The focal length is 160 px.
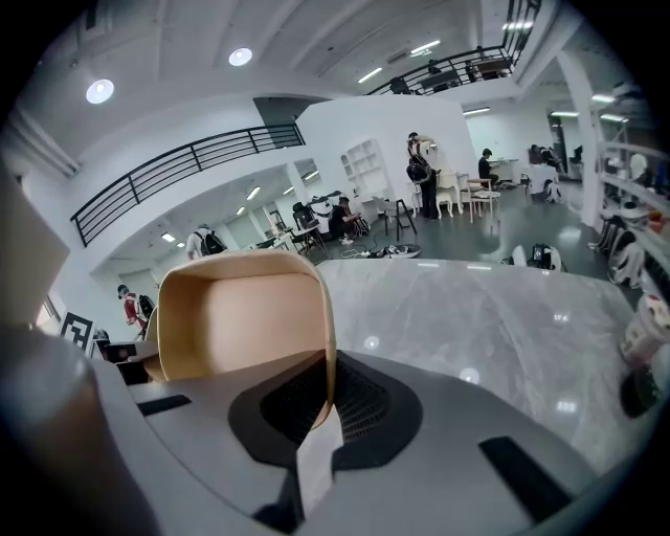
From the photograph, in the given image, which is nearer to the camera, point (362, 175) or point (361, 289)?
point (361, 289)

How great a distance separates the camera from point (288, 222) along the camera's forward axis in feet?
23.98

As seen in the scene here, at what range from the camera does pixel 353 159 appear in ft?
10.97

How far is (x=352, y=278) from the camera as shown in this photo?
23.38 inches

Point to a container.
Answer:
(246, 313)

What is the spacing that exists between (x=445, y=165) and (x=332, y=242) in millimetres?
2930

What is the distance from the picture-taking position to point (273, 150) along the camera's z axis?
11.052 feet

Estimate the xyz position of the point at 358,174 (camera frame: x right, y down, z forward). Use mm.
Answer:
(696, -2451, 3483)

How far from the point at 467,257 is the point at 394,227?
1706mm

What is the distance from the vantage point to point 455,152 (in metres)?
2.08

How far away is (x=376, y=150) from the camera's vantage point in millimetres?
2913

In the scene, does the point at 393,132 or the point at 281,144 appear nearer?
the point at 393,132

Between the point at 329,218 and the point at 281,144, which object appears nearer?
the point at 329,218

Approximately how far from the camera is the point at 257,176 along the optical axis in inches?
141.93

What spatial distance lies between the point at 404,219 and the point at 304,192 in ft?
9.23

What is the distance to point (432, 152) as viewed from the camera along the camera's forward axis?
2330 mm

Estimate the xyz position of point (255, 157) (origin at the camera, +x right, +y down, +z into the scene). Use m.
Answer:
(-1.785, -2.806, 3.102)

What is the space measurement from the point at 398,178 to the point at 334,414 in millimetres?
4015
